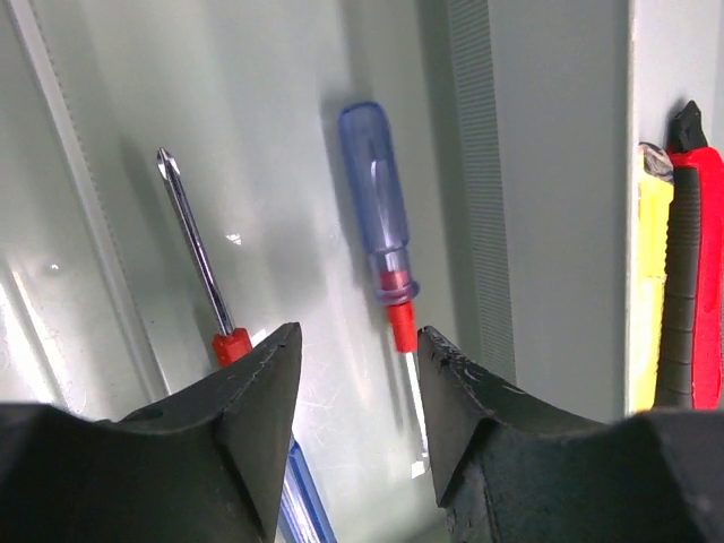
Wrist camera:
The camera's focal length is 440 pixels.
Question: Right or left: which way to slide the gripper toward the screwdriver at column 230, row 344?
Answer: Left!

